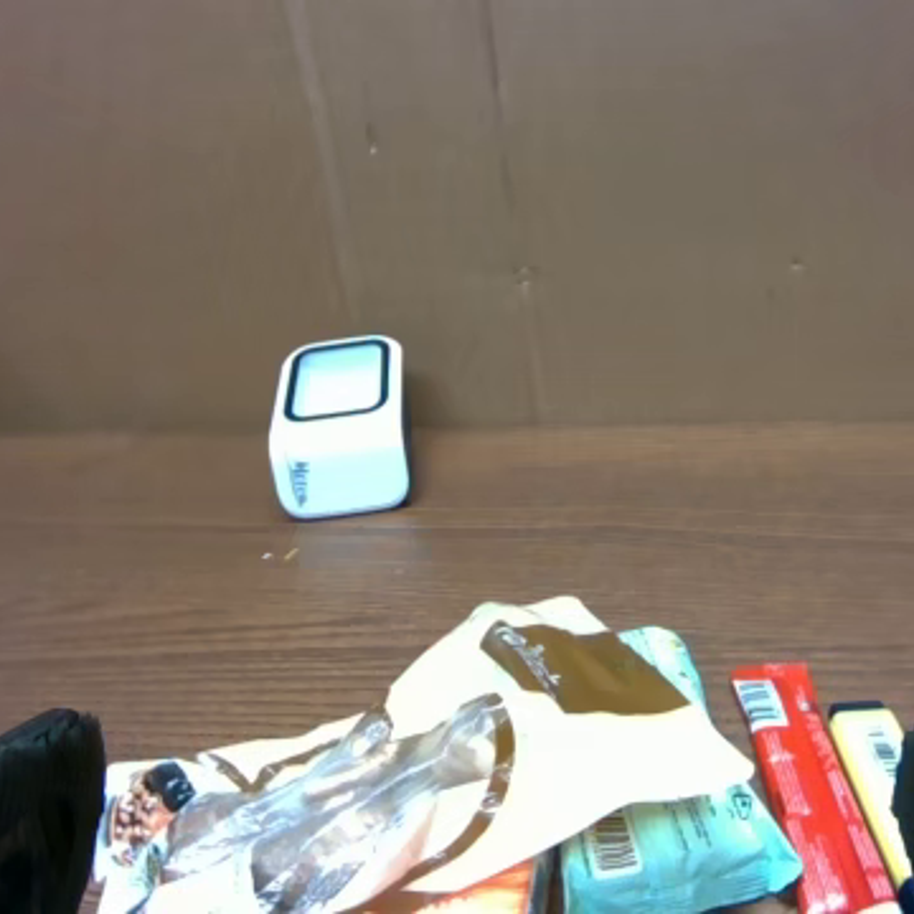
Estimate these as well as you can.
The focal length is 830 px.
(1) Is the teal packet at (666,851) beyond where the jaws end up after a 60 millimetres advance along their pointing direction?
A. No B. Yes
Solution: B
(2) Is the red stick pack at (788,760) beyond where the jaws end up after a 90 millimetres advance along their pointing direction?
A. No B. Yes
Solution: B
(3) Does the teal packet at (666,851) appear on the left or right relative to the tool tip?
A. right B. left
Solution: A
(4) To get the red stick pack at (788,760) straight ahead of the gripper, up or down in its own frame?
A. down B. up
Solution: A
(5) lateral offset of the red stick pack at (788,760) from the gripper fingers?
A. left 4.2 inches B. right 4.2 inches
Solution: B
